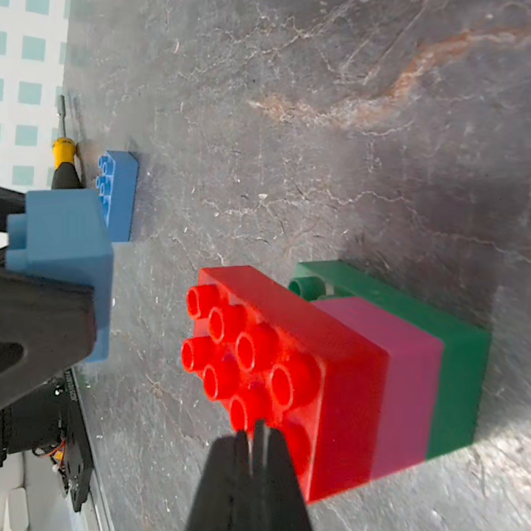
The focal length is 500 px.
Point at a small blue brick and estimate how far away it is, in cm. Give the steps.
Position in the image: (60, 244)
Endpoints: (19, 273), (112, 276)
Span in pixels = sqrt((112 - 19)^2 + (276 - 273)^2) = 93 px
Actual span ≈ 2.1 cm
Distance = focal length * actual span / span in pixels = 500 * 2.1 / 93 = 11.3 cm
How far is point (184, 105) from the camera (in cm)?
32.3
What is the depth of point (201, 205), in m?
0.298
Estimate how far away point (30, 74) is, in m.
0.719
